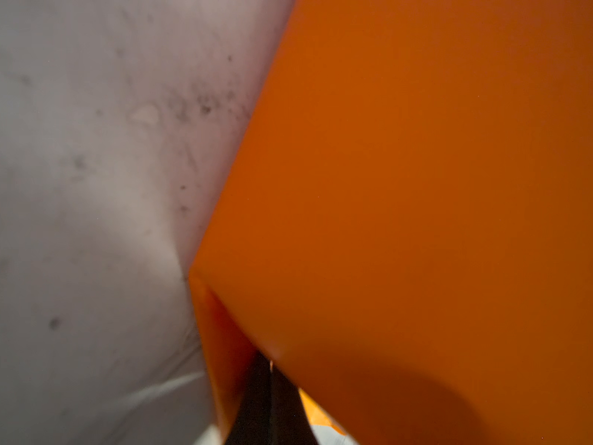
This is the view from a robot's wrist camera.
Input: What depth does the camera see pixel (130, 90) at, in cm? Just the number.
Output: 4
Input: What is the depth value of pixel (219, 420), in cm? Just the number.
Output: 8
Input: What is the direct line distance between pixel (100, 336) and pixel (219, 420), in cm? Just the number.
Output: 6
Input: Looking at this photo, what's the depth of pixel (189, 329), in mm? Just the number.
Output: 63
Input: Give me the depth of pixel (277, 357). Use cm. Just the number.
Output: 7
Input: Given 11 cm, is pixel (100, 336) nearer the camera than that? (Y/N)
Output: Y
